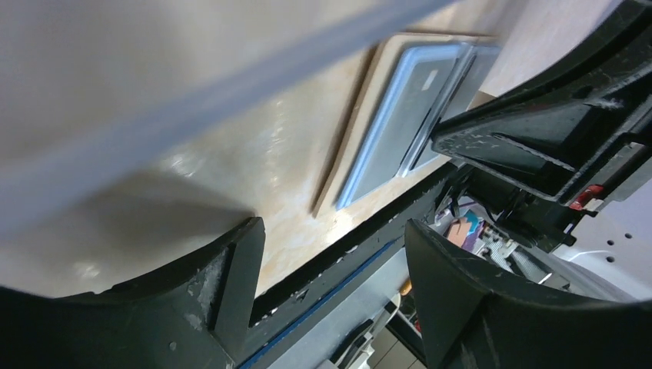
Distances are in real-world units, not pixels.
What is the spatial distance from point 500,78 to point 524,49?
0.118 ft

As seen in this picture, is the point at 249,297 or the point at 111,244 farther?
the point at 249,297

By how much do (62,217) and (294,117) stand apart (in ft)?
0.249

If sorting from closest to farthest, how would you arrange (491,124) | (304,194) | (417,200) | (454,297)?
(454,297), (304,194), (491,124), (417,200)

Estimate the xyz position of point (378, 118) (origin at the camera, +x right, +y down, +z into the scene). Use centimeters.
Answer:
(2.2, -3.1, 15.5)

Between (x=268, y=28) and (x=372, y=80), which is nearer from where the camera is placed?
(x=268, y=28)

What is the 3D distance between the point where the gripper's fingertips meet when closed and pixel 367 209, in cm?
11.5

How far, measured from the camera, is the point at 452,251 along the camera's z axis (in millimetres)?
102

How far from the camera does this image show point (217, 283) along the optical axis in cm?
9.2

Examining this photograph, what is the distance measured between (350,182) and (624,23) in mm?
159

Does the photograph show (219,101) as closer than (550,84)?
Yes

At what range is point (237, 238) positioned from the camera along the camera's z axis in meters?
0.114

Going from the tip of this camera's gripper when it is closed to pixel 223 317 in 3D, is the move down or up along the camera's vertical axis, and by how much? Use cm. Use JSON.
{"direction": "down", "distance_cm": 2.0}

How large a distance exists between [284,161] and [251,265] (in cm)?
4.4

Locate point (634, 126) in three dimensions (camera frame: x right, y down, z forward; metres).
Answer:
(0.151, -0.029, 0.163)

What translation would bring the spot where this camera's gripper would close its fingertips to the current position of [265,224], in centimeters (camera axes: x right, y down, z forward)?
(-3.2, 0.0, 1.1)

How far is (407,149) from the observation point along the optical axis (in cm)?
21.4

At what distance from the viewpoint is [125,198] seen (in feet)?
0.304

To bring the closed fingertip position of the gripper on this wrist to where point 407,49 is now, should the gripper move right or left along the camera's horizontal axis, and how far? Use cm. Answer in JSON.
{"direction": "right", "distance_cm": 3.2}

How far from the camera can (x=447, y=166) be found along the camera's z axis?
0.395m

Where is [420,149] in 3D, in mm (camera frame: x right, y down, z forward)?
(63, -25, 233)

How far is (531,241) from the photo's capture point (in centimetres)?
42.0

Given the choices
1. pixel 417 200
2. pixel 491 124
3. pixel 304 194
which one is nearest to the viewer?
pixel 304 194

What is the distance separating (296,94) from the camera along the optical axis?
4.63 inches

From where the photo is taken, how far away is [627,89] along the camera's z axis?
16.0 centimetres

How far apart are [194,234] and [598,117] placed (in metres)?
0.207

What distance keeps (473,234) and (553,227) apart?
56.5 cm
